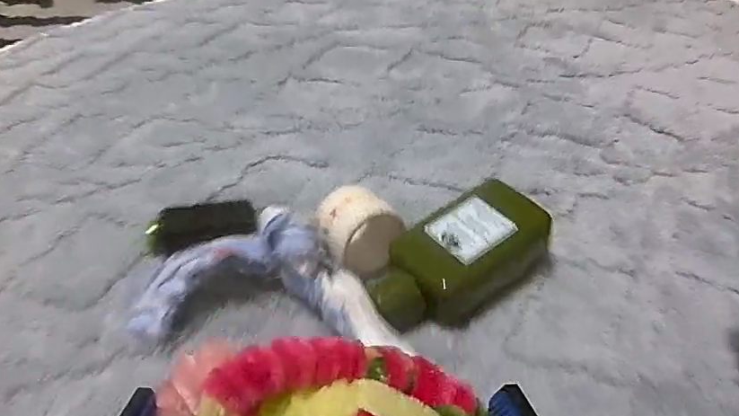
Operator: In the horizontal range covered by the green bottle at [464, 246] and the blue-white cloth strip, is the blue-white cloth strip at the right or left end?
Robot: left
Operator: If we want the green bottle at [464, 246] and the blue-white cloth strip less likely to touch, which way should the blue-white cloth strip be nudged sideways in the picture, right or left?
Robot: left
